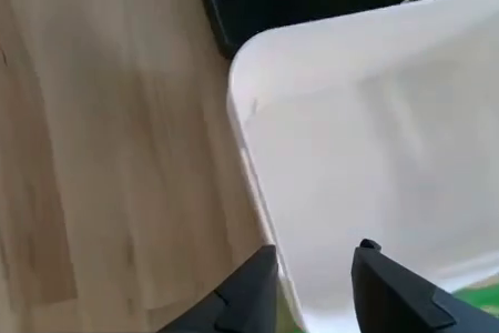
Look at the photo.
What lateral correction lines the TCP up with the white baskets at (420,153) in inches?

right by 4 inches

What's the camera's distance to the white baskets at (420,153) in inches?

11 inches

